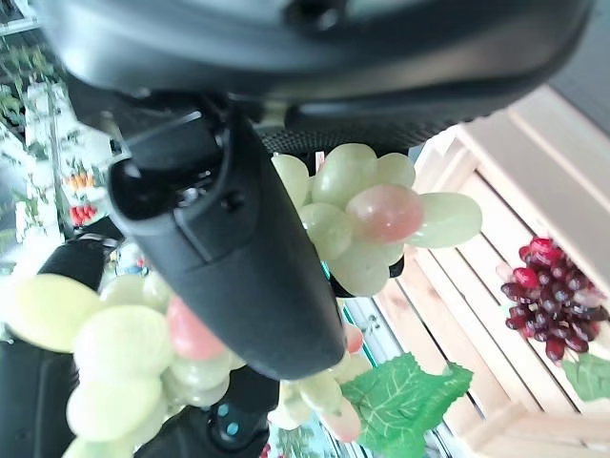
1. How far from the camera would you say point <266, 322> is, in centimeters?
approximately 7.3 centimeters
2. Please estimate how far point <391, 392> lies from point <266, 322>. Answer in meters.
approximately 0.140 meters
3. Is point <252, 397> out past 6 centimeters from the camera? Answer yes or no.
yes
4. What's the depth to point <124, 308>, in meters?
approximately 0.094 meters
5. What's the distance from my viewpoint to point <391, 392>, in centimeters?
approximately 17.4 centimeters
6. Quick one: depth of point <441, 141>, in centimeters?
approximately 29.3 centimeters
